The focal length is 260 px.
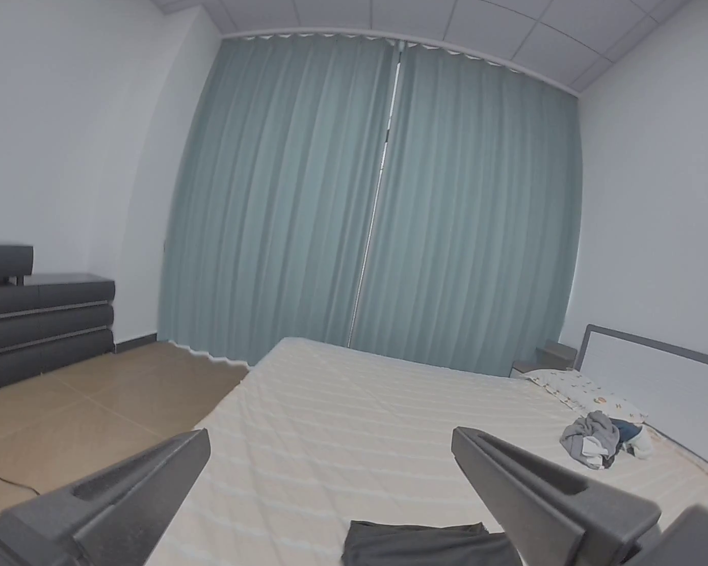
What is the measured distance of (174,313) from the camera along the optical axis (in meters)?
1.91

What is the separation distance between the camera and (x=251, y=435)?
0.54 metres

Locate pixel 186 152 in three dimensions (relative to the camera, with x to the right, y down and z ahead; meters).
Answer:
(-1.381, -1.142, 1.872)

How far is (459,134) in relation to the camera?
1.82 metres

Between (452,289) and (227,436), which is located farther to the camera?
(452,289)

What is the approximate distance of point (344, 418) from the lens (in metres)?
0.75

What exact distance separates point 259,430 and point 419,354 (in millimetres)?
1488

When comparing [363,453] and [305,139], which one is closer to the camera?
[363,453]

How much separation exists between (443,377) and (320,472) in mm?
1019

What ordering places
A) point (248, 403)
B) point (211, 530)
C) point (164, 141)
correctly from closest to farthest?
1. point (211, 530)
2. point (248, 403)
3. point (164, 141)

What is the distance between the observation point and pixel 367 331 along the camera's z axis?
1879 millimetres

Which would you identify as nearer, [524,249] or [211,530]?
[211,530]

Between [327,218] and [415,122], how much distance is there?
0.99m

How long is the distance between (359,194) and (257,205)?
2.474 feet

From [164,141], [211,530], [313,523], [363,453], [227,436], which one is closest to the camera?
[211,530]

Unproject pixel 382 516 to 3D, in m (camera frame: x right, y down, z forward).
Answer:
(0.065, 0.440, 0.394)

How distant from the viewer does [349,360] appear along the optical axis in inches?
52.39

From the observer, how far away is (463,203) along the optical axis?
1.83m

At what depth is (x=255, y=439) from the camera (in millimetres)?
538

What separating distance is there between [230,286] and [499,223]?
206.5cm

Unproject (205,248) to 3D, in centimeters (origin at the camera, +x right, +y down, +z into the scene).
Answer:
(-115.4, -28.4, 188.8)

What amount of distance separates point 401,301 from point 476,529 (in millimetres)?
1549

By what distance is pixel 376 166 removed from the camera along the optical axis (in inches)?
72.53
